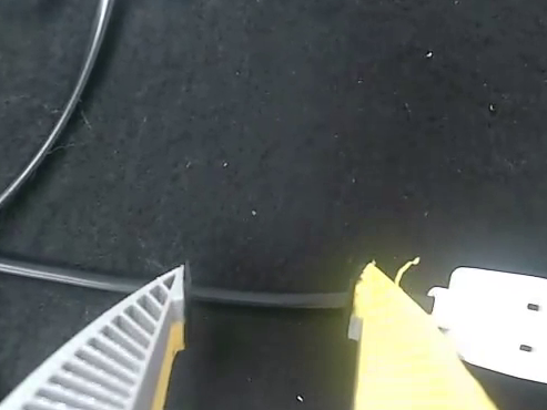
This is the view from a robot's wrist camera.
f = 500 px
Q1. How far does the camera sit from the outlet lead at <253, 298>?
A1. 15.1 centimetres

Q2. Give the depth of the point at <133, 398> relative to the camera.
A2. 8.4 centimetres

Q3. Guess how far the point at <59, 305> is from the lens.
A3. 13.7 centimetres

